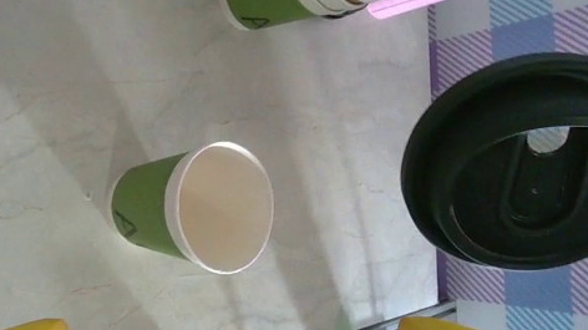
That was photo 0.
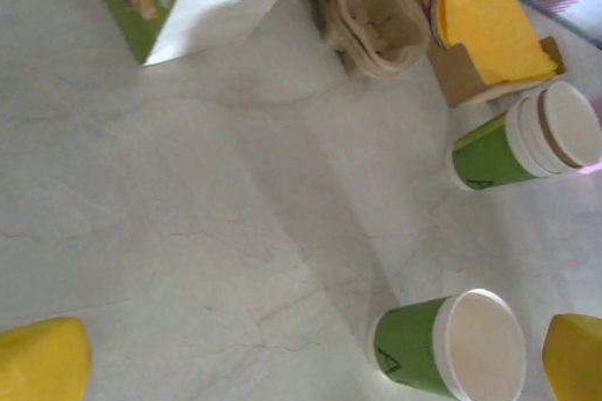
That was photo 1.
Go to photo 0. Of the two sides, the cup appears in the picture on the left.
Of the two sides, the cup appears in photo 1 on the right.
